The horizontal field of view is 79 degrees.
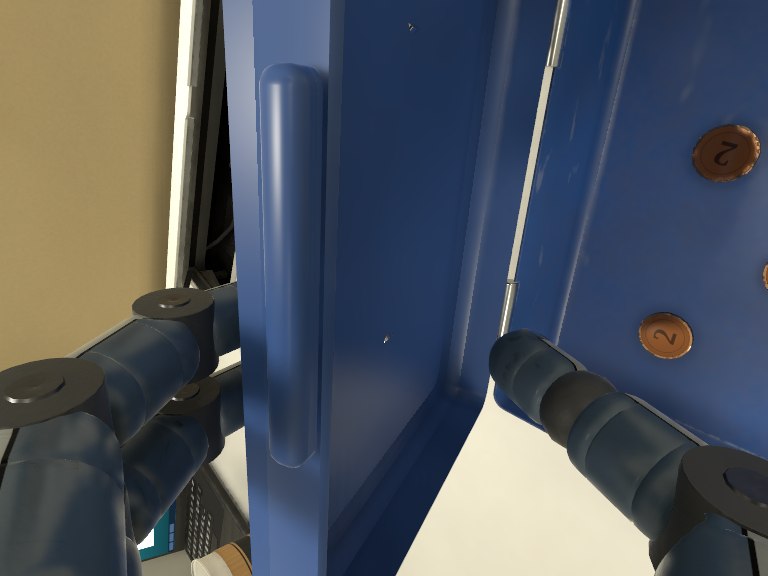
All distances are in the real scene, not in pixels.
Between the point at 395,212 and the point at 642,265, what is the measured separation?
15.3 cm

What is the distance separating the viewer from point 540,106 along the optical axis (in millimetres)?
262

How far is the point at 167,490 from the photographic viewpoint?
90mm

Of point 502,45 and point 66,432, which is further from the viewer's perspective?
point 502,45

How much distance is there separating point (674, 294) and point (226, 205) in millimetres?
556

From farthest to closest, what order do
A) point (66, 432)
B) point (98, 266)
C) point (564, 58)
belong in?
point (98, 266), point (564, 58), point (66, 432)

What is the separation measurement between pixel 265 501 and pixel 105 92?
0.603 metres

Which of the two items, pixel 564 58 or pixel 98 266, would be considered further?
pixel 98 266

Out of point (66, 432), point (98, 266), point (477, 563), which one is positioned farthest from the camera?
point (98, 266)

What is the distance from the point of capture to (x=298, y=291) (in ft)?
0.242

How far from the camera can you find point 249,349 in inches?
3.67

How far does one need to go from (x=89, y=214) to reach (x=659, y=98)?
662mm

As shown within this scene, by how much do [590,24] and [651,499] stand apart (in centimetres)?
20.3

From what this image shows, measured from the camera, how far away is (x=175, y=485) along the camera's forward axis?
0.303 feet

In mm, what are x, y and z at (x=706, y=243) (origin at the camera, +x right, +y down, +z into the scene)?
(151, -21, 218)

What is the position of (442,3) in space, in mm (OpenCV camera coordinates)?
(19, -94, 154)

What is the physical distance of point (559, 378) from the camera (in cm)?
10.5

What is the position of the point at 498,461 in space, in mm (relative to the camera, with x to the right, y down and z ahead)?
(84, 127, 341)

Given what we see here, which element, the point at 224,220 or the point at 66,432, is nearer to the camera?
the point at 66,432

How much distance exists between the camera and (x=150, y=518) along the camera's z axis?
0.280ft

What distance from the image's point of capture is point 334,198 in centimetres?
7.2

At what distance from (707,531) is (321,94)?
83 millimetres

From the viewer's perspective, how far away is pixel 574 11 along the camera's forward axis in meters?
0.196
